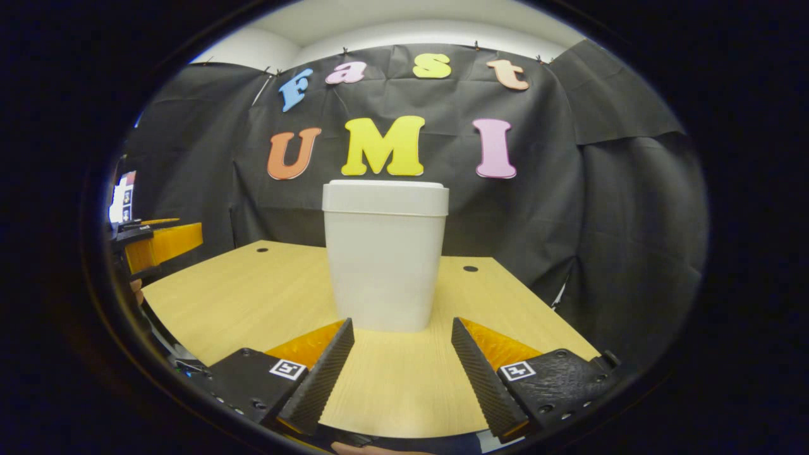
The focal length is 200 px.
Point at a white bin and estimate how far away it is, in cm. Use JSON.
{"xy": [383, 213], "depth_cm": 28.7}
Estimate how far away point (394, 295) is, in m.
0.327
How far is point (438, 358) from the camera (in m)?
0.274
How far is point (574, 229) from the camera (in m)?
0.649
